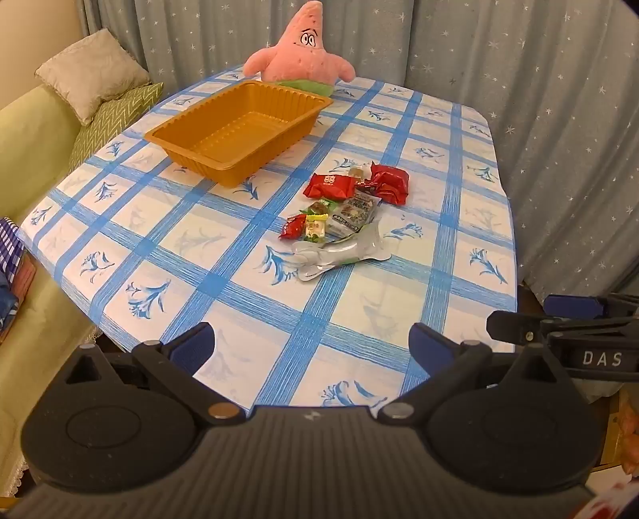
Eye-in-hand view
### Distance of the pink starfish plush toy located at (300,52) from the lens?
20.2 in

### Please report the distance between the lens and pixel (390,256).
13.7 in

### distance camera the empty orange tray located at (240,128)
21.1 in

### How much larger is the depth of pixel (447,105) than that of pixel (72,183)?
10.0 in

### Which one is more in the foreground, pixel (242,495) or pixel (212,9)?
pixel (242,495)

